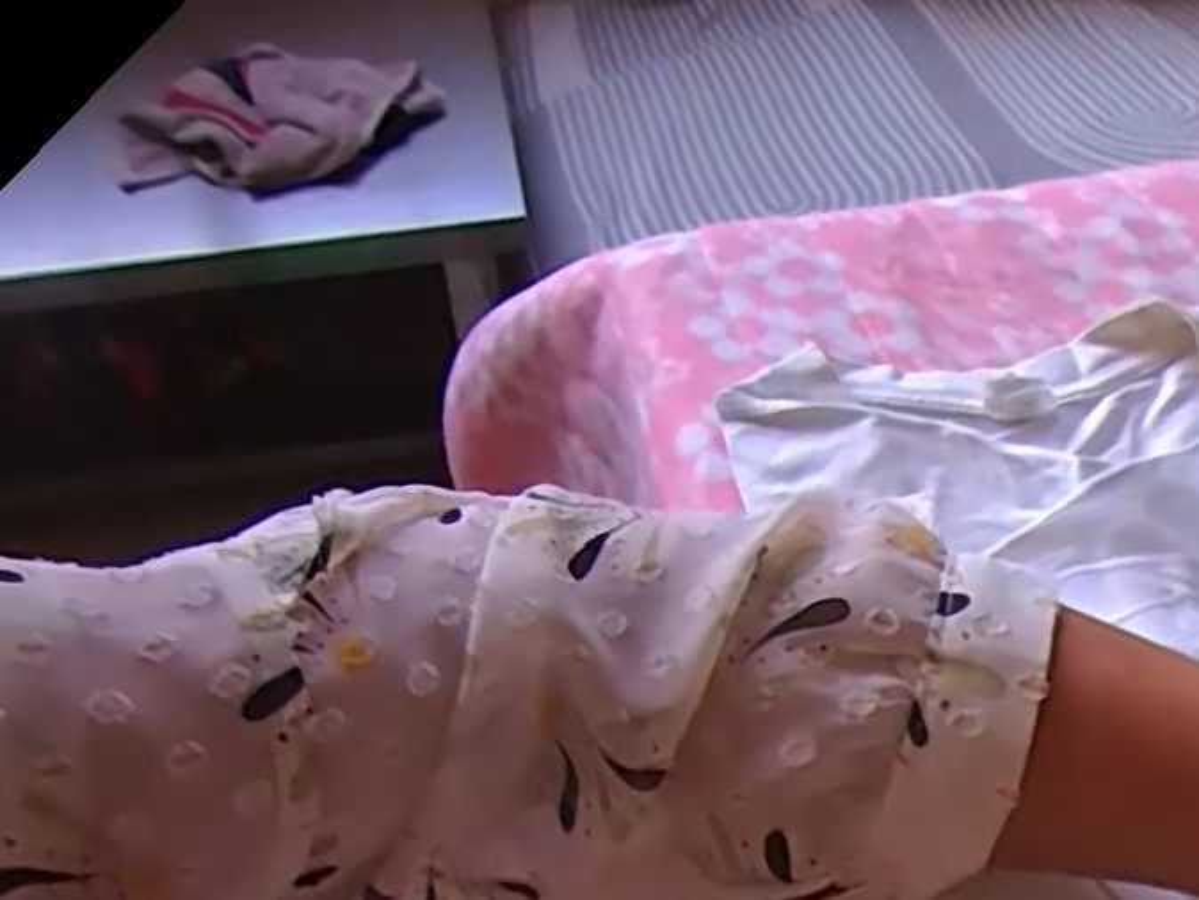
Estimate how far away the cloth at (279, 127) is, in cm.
117.7
